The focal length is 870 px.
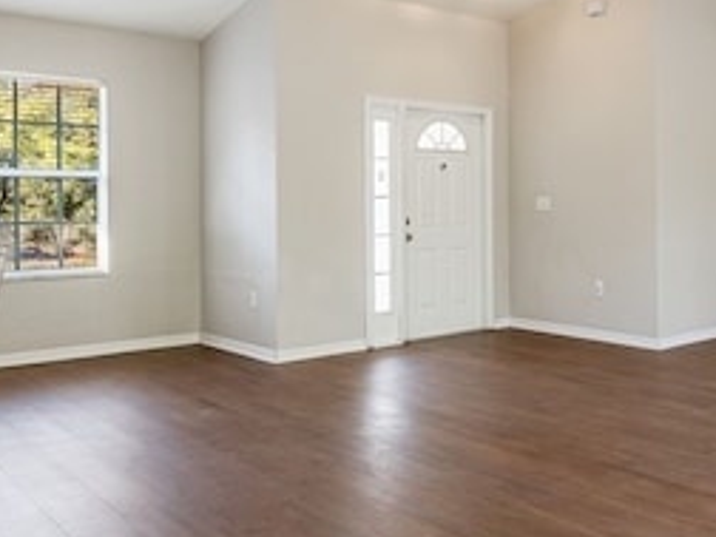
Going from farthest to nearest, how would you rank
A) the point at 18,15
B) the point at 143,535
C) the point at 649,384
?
the point at 18,15 > the point at 649,384 > the point at 143,535

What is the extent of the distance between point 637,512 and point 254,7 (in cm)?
471

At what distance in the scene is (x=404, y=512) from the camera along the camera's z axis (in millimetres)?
3296

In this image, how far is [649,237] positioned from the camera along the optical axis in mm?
6167

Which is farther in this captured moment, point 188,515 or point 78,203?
point 78,203

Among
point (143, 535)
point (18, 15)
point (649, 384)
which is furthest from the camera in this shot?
point (18, 15)

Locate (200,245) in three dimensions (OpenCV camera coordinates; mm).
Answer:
(-1187, -200, 7460)

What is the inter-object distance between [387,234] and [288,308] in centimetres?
101

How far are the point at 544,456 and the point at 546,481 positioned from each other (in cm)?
35

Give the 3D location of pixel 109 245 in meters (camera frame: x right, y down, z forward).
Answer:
(-1.76, -0.19, 7.08)

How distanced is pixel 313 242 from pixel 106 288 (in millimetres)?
1690

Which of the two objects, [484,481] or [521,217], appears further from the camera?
[521,217]

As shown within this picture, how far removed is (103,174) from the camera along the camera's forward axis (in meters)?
7.06

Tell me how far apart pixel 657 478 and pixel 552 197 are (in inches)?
155

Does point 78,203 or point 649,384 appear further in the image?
point 78,203

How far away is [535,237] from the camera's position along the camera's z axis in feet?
23.9

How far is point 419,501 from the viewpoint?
340 centimetres

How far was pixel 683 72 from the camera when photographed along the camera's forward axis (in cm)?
622

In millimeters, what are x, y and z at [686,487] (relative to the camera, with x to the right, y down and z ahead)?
(1308, 878, 3310)

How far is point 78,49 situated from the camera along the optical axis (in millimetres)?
6908

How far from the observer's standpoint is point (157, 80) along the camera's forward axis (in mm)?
7213

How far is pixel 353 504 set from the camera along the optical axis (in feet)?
11.3

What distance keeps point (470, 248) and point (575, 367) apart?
6.28 feet
